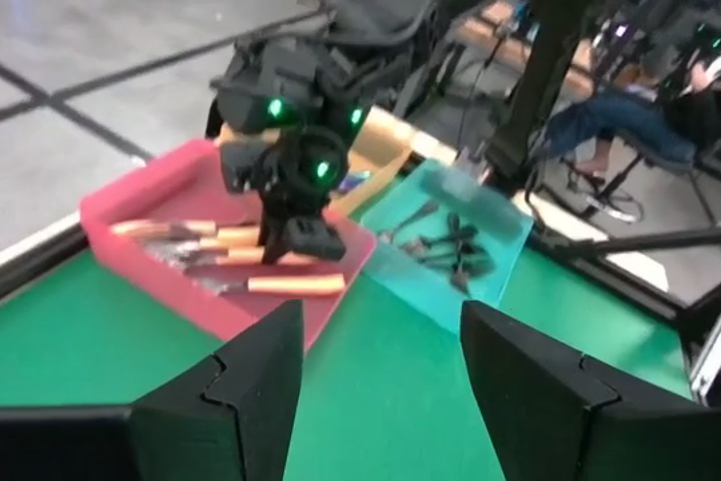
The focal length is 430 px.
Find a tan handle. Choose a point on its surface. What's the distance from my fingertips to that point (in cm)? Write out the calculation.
Where the fingertips would meet: pixel (383, 320), depth: about 11.0 cm
Tan handle: pixel (283, 285), depth: about 47.9 cm
Ahead = object depth - fingertip depth = 47.9 - 11.0 = 36.9 cm
Right of the fingertips: about -7.6 cm
Down from the fingertips: about 2.6 cm
Distance = sqrt(ahead^2 + right^2 + down^2) = sqrt(36.9^2 + (-7.6)^2 + 2.6^2) = 37.8 cm
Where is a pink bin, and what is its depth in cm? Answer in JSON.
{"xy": [171, 191], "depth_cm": 51.5}
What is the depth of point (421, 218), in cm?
66.3
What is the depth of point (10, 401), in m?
0.328
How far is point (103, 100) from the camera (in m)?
2.002
